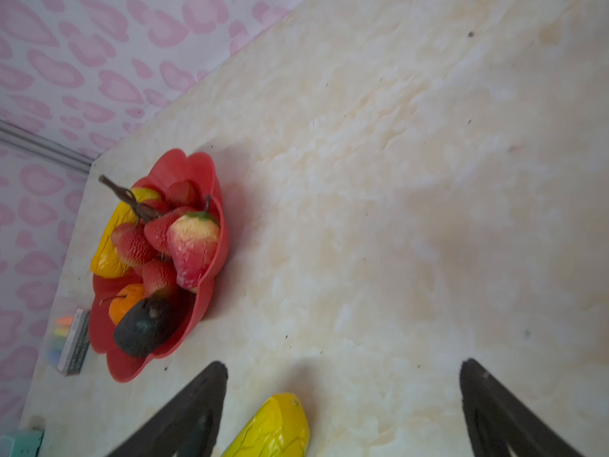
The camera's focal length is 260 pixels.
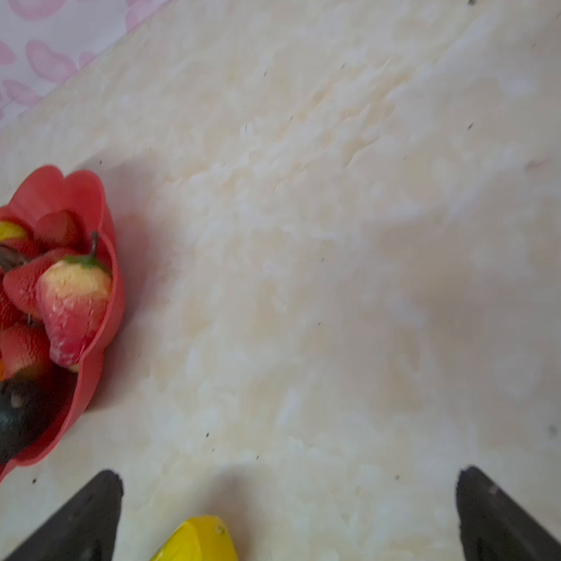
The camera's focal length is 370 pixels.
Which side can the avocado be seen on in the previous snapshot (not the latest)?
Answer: Left
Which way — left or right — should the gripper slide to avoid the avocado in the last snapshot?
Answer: Right
